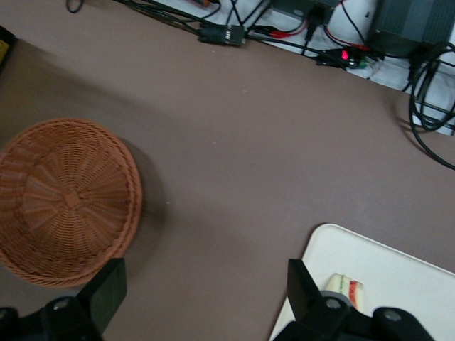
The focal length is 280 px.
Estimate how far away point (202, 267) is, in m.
0.498
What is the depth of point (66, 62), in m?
0.558
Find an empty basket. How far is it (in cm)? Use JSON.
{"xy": [67, 199], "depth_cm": 51.0}
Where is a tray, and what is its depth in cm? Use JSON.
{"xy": [399, 270], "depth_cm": 46.7}
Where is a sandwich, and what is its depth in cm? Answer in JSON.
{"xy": [346, 288], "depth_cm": 46.0}
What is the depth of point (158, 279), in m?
0.502
